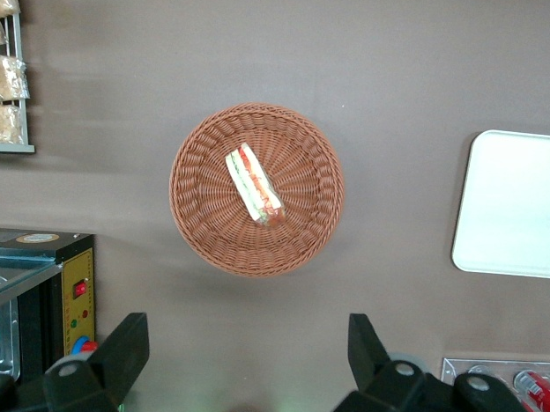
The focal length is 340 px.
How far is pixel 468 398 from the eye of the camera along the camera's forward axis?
89mm

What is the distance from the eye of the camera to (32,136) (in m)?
0.61

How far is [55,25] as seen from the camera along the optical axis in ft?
1.92

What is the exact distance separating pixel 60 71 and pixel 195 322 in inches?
20.32

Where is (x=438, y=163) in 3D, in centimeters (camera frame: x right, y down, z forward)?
(30.0, -7.8, 62.3)

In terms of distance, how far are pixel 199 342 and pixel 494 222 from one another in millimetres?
614

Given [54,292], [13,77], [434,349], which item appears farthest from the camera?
[434,349]

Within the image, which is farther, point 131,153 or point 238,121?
point 131,153

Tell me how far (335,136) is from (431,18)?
257mm

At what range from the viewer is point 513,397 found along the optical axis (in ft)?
0.30

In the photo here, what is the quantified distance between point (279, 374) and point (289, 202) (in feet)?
1.16

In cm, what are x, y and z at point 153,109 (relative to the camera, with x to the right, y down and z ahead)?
(-21.5, -17.1, 60.6)

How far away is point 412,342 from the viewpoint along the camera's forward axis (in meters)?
0.68

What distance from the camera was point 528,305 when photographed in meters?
0.67

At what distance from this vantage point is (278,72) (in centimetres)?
59.9

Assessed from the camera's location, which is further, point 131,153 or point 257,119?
point 131,153

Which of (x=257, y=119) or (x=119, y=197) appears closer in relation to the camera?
(x=257, y=119)

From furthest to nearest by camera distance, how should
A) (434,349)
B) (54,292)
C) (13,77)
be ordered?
(434,349), (13,77), (54,292)

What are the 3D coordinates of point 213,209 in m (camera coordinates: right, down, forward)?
(-0.111, 0.007, 0.623)

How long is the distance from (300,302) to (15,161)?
585 mm

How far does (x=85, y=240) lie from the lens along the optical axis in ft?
1.99

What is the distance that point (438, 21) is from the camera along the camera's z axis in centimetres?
58.8

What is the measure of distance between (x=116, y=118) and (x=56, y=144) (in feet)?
0.39
